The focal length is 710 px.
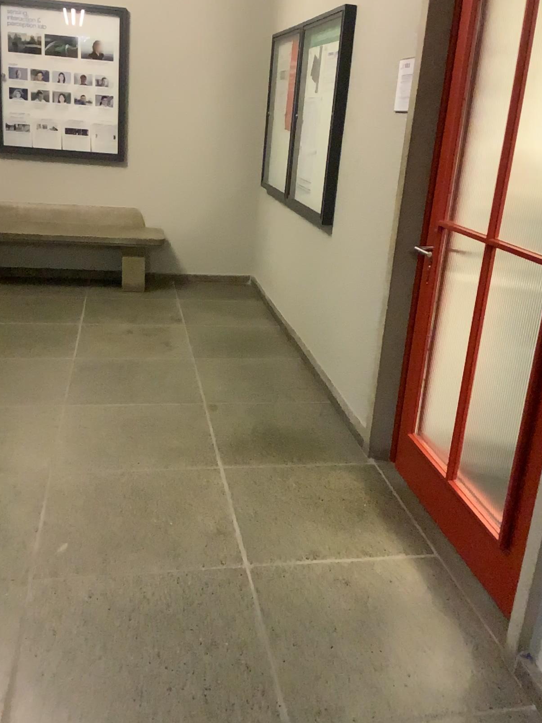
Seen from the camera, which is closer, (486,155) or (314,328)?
(486,155)

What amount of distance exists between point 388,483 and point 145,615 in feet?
4.12

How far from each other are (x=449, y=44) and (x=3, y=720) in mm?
2586

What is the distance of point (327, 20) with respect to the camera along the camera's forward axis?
12.8ft

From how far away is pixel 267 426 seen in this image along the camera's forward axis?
348 centimetres

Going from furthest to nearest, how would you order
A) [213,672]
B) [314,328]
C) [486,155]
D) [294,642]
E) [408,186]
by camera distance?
[314,328] > [408,186] > [486,155] > [294,642] > [213,672]

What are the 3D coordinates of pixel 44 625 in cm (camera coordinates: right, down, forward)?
(-65, 76, 209)

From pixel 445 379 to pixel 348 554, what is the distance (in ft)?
2.76

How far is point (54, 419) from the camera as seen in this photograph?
3.36m

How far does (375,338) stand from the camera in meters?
3.17

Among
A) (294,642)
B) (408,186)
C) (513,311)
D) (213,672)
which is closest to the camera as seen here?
(213,672)

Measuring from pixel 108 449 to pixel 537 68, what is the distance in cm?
222

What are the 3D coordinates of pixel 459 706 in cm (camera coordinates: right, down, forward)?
(50, 91, 192)

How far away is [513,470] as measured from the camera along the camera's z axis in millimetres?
2149

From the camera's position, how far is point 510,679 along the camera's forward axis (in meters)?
2.03

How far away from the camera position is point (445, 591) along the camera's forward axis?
237cm

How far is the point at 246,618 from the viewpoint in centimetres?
218

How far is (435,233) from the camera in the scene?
2720 mm

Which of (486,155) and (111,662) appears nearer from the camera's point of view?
(111,662)

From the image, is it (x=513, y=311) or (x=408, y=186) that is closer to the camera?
(x=513, y=311)

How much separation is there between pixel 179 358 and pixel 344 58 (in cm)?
193

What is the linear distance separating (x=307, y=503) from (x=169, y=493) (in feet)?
1.79

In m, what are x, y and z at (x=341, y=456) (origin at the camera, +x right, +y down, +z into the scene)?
(0.32, 0.43, 3.24)
